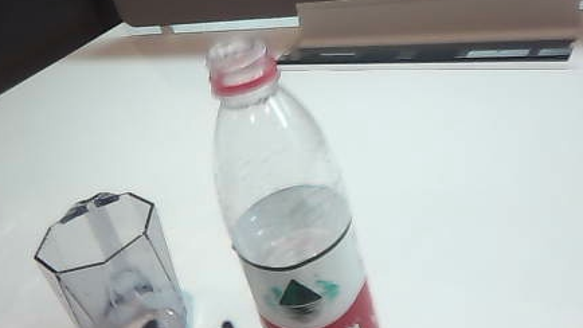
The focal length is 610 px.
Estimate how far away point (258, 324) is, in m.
0.427
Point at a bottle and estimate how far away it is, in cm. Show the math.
Pixel: (285, 210)
Endpoints: (237, 251), (351, 219)
Size in pixels = √((351 - 237)² + (251 - 219)²) = 118 px
Actual size ≈ 5.7 cm
Depth = focal length · actual size / size in pixels = 610 · 5.7 / 118 = 29.5 cm
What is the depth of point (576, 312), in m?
0.366
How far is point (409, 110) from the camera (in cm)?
62.3
